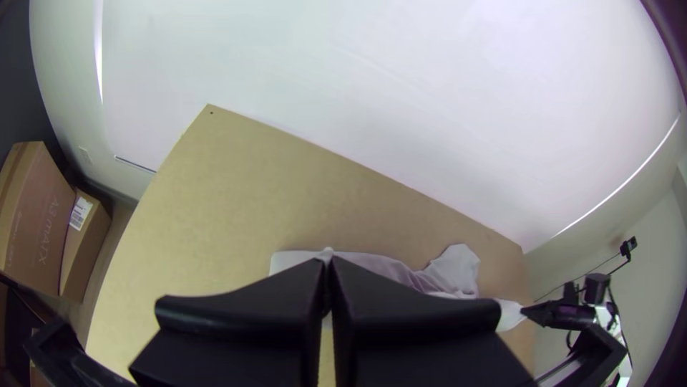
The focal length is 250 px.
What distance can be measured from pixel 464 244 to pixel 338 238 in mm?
359

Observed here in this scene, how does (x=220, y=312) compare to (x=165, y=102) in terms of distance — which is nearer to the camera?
(x=220, y=312)

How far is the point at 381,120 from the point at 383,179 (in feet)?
0.51

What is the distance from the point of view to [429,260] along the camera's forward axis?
52.6cm

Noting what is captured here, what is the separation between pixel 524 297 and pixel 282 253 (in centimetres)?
88.9

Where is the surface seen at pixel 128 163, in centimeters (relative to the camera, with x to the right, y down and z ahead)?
(-72.8, -12.2, 68.0)

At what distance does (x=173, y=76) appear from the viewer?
1.425ft

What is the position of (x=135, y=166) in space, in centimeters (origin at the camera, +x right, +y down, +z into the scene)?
(-69.8, -10.9, 69.4)

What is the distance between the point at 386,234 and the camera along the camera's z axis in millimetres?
510

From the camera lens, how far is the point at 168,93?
0.47 metres

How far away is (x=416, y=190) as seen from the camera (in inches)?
25.09

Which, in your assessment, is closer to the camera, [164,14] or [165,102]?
[164,14]

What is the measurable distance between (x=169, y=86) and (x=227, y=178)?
304 mm

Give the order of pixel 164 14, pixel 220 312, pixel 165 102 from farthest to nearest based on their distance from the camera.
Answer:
1. pixel 165 102
2. pixel 164 14
3. pixel 220 312

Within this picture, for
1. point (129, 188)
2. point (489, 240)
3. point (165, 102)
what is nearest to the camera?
point (165, 102)

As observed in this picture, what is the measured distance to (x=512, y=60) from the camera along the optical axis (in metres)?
0.33

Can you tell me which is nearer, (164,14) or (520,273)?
(164,14)

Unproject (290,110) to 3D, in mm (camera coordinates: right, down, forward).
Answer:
(-79, -184, 507)

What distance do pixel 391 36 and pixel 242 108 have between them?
34.8 cm

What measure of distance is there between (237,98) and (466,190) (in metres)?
0.65

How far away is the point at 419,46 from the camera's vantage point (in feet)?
1.19

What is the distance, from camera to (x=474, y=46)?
0.34m

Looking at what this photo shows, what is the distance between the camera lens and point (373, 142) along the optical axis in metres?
0.55
